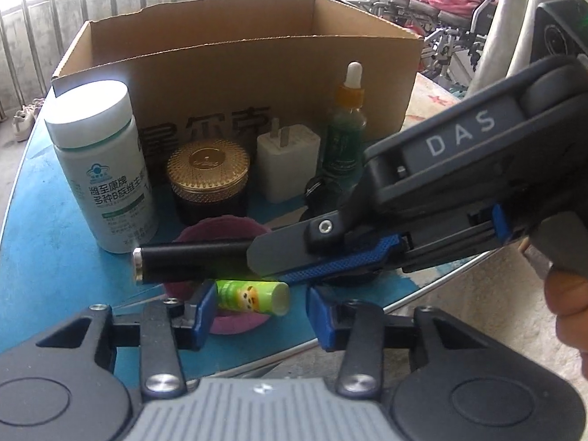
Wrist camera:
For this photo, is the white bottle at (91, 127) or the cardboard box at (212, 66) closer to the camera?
the white bottle

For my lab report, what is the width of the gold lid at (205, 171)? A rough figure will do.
5 centimeters

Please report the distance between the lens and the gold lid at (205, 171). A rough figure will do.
21 centimeters

